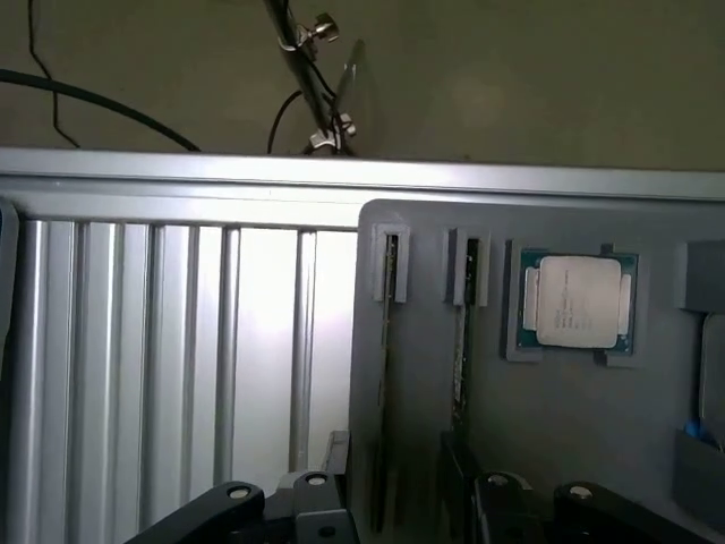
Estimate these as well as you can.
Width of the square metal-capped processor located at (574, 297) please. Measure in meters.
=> about 0.052 meters
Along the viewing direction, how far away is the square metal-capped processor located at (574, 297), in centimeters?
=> about 20.6 centimeters
